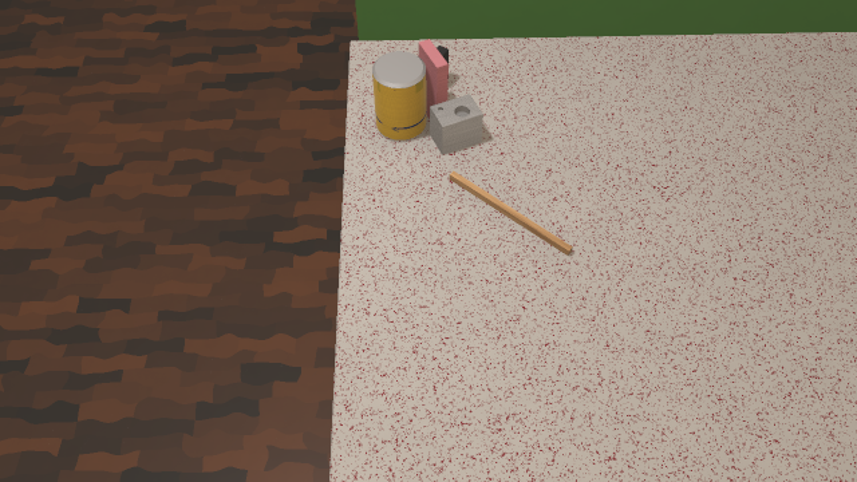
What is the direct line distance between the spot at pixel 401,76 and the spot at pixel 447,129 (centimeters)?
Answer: 9.6
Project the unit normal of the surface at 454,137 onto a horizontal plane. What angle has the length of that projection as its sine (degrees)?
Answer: 90
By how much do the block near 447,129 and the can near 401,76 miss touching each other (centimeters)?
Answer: 1.0
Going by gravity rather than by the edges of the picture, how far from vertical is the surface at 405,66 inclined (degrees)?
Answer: 90
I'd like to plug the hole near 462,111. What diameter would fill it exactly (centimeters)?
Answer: 2.2
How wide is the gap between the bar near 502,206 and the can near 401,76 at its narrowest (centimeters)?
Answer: 8.9
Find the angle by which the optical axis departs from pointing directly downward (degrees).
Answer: 36
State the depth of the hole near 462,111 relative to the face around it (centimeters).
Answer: 1.1
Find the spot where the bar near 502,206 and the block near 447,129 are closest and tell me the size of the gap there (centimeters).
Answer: 4.2
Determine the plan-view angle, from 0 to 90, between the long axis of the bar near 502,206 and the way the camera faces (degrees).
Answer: 49
